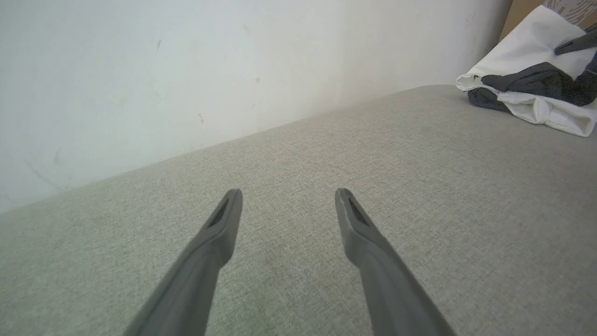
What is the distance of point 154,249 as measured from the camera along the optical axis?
6.22 inches

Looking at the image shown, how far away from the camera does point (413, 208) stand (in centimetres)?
16.5

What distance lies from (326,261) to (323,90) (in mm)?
478

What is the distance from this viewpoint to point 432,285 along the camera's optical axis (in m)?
0.12

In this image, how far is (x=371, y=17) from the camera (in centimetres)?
52.8

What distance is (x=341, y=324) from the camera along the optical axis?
10.8 cm

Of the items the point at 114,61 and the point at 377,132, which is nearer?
the point at 377,132

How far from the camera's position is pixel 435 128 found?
26.6 centimetres

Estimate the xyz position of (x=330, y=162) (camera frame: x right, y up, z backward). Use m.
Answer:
(0.033, 0.000, -0.228)

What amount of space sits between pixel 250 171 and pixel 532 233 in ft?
0.72

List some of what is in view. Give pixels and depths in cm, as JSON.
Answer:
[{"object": "garment", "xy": [526, 80], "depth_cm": 28.8}, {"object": "pale wall", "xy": [140, 69], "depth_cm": 34.4}]

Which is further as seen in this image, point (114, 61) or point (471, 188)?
point (114, 61)

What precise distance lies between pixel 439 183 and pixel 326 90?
422 mm

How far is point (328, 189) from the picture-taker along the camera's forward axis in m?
0.19

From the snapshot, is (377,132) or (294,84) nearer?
(377,132)

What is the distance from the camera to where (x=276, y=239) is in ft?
0.50

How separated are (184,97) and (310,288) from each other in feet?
1.27

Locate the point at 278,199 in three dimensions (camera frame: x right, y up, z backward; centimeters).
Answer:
(-1.5, -3.0, -18.6)
